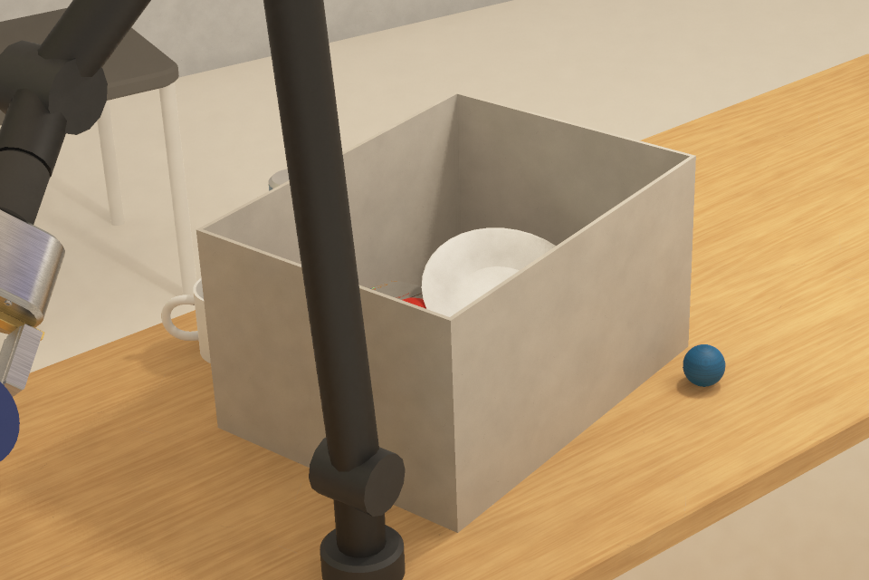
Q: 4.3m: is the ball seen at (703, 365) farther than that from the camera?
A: no
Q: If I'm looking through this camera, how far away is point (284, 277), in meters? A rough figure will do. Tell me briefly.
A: I'd say 1.6m.
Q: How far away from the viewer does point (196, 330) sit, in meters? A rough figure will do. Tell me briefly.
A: Looks like 1.9m.
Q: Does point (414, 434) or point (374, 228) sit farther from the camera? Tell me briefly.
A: I think point (374, 228).
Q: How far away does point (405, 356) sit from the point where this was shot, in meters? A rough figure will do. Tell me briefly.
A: The depth is 1.5m.
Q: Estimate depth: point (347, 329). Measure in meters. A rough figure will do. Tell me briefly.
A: Point (347, 329) sits about 1.4m away.
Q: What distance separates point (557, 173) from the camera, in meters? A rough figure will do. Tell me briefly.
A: Roughly 1.9m from the viewpoint.
